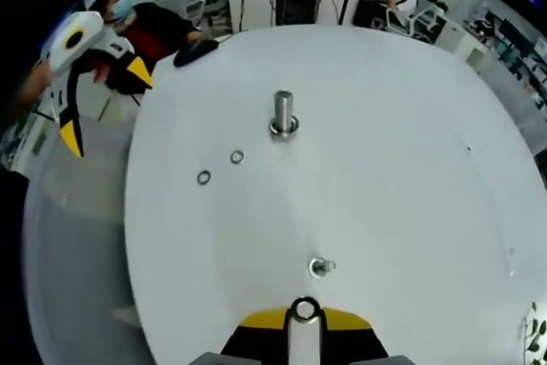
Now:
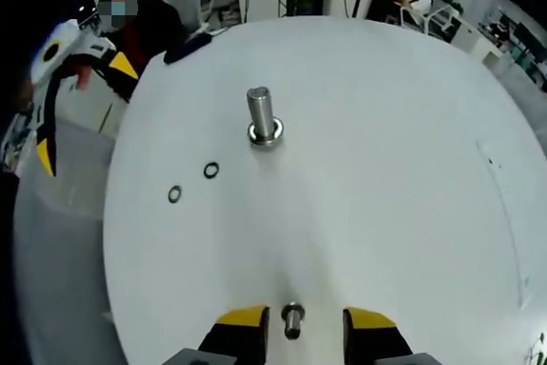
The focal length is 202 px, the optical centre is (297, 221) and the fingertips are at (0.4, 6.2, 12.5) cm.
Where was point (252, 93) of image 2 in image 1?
[279, 95]
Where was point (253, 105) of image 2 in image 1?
[279, 104]
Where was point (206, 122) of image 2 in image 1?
[227, 117]
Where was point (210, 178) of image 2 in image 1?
[236, 164]
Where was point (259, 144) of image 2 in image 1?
[278, 135]
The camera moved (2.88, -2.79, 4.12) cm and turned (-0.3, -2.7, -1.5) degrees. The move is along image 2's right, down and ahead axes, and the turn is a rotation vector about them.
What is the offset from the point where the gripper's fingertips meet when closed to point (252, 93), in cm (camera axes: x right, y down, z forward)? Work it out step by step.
Same point in image 1: (279, 95)
Lens distortion: too large to triangulate
Depth by eye: about 13.6 cm
Right of the camera: about -3.7 cm
Down from the camera: about -10.3 cm
Offset = (right, down, depth) - fingertips = (-3.7, -10.3, 13.6) - (0.4, 6.2, 12.5) = (-4.1, -16.5, 1.1) cm
If I closed now, would that point be between the fingertips? no
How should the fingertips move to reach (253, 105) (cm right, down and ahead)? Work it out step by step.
Same point in image 1: (279, 104)
Lens distortion: too large to triangulate
Depth by eye: about 14.2 cm
Right of the camera: about -3.6 cm
Down from the camera: about -9.5 cm
Offset = (right, down, depth) - fingertips = (-3.6, -9.5, 14.2) - (0.4, 6.2, 12.5) = (-4.0, -15.7, 1.7) cm
If I closed now, would that point be between the fingertips? no
